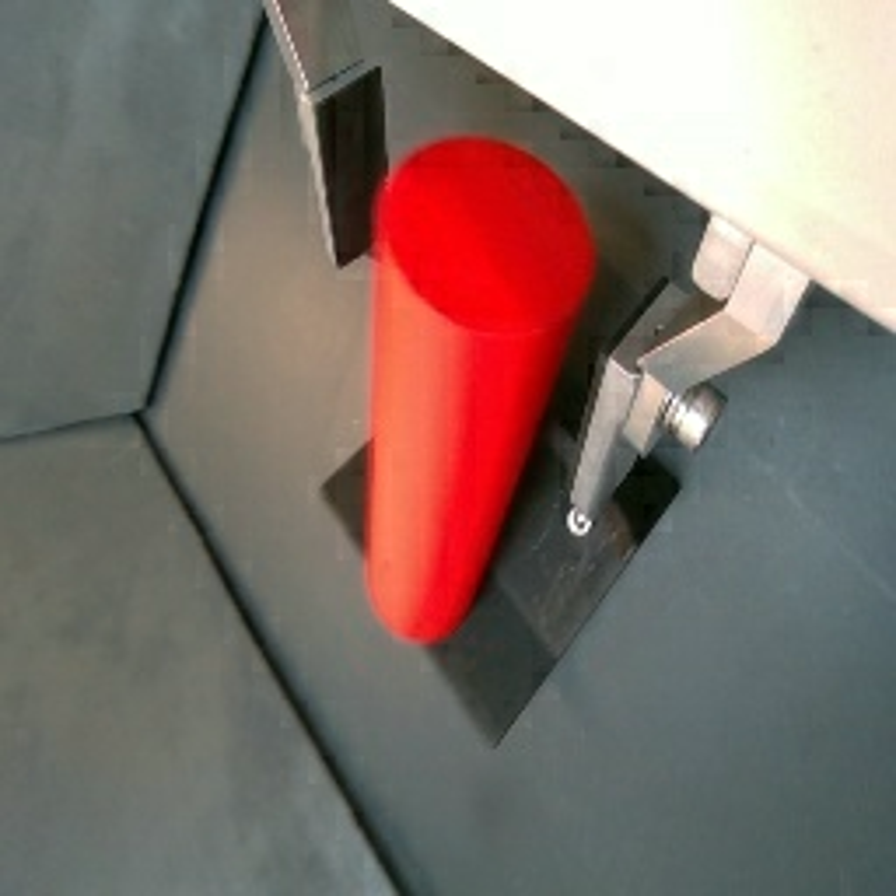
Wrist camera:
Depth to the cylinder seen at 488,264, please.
11.9 centimetres
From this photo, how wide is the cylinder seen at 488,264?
4.6 centimetres
